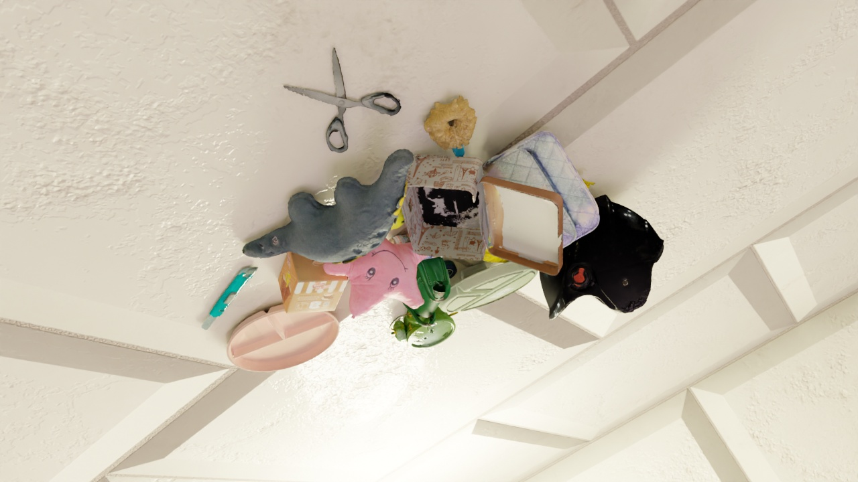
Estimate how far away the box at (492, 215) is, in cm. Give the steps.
Edge pixels: (403, 199), (562, 224)
Actual size ≈ 26.1 cm
Size in the image = √((562 - 403)² + (224 - 199)²) = 161 px
Focal length ≈ 620 px
Distance from the camera = focal length · actual size / size in the image = 620 · 26.1 / 161 = 100.5 cm
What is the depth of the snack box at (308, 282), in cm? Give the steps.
Edge pixels: (278, 281), (347, 281)
Actual size ≈ 12.4 cm
Size in the image = 347 - 278 = 69 px
Distance from the camera = focal length · actual size / size in the image = 620 · 12.4 / 69 = 111.4 cm
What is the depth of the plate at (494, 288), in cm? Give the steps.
Edge pixels: (440, 307), (538, 271)
Actual size ≈ 21.7 cm
Size in the image = √((538 - 440)² + (307 - 271)²) = 104 px
Distance from the camera = focal length · actual size / size in the image = 620 · 21.7 / 104 = 129.4 cm
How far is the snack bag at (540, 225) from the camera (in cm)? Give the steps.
Edge pixels: (480, 204), (598, 225)
Actual size ≈ 22.9 cm
Size in the image = √((598 - 480)² + (225 - 204)²) = 120 px
Distance from the camera = focal length · actual size / size in the image = 620 · 22.9 / 120 = 118.3 cm
